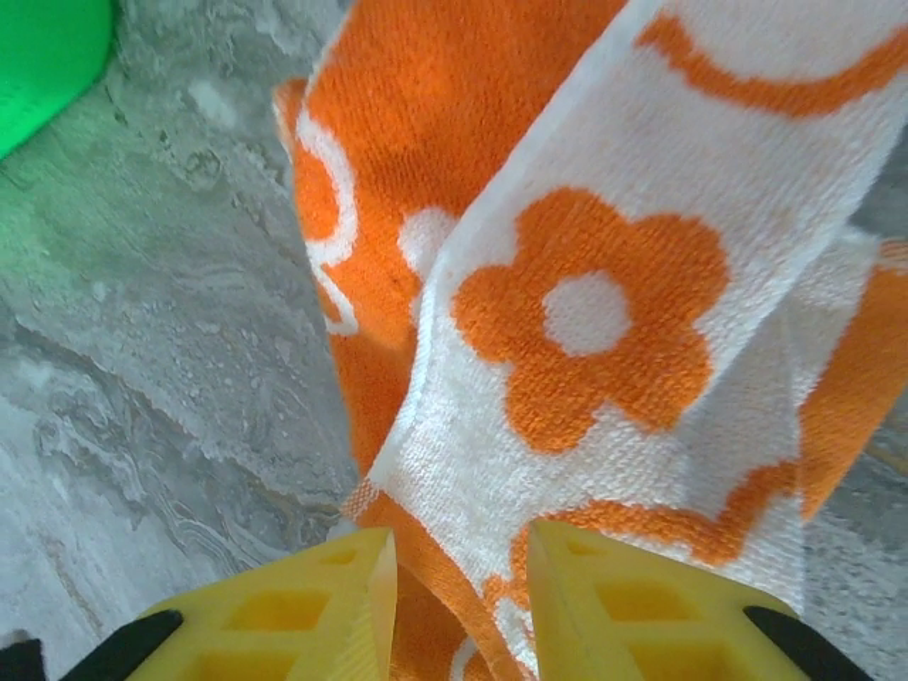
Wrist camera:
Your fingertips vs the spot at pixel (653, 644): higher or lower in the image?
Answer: higher
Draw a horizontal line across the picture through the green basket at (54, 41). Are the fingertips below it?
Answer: yes
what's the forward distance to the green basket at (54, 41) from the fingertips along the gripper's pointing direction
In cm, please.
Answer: 18.7 centimeters
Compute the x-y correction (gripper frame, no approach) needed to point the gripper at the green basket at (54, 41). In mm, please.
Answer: left by 165 millimeters / up by 87 millimeters
